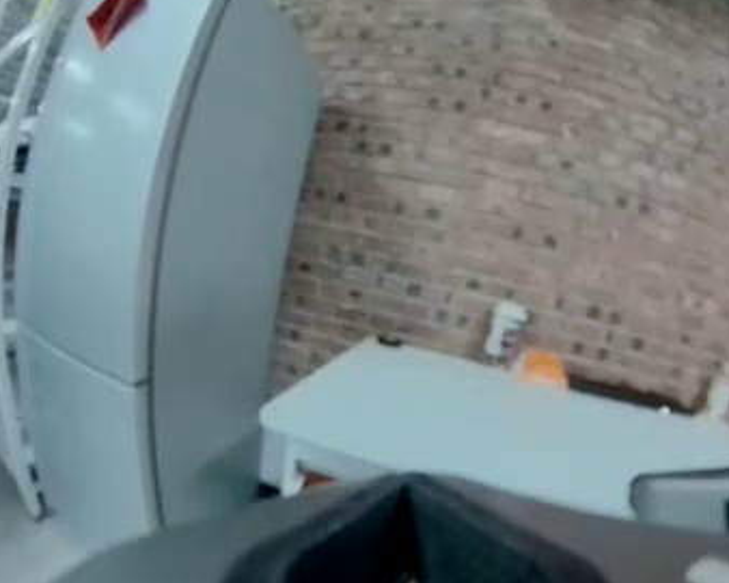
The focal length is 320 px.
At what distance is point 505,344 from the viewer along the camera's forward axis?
0.803 metres

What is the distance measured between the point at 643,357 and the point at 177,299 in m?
1.234

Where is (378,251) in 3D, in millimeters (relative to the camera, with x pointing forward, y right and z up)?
(973, 41, 121)

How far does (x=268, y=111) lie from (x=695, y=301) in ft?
4.347

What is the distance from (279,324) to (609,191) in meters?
1.114

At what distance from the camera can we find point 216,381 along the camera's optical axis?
74.9 cm

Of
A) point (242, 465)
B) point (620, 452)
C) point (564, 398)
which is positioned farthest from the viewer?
point (242, 465)

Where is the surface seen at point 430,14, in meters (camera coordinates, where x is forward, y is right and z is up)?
(0.893, 0.197, 0.929)

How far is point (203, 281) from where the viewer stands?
648 mm

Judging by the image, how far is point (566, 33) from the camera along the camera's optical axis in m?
0.782

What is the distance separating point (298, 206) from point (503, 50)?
0.821 m

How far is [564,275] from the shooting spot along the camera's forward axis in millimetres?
836

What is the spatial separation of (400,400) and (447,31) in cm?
110.9

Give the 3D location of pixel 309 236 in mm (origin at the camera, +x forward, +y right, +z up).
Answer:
(1029, -175, 175)

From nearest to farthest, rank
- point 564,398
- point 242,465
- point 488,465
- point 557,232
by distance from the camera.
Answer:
point 488,465
point 564,398
point 557,232
point 242,465

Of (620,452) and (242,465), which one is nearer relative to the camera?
(620,452)

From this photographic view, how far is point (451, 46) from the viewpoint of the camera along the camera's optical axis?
88.3 centimetres

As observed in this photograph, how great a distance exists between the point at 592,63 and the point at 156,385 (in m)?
1.438

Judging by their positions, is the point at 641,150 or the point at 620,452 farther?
the point at 641,150

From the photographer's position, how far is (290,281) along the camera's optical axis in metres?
1.052

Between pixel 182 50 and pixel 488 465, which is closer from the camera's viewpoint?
pixel 488 465

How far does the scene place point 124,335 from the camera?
498mm

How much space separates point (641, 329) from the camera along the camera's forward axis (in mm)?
775
